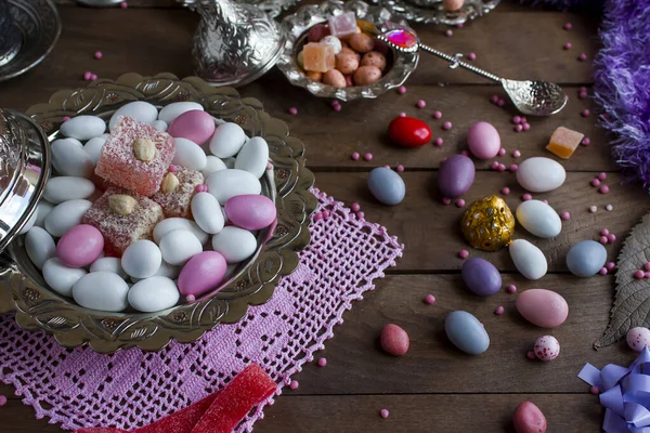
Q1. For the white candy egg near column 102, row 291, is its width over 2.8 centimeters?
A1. No

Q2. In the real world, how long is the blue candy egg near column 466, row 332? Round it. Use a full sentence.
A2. A ruler laid along the blue candy egg near column 466, row 332 would read about 3 centimeters.

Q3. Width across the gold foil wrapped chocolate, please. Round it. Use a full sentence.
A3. Side to side, the width of the gold foil wrapped chocolate is about 3 centimeters.

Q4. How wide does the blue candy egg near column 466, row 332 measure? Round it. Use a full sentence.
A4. The width across the blue candy egg near column 466, row 332 works out to 2 centimeters.

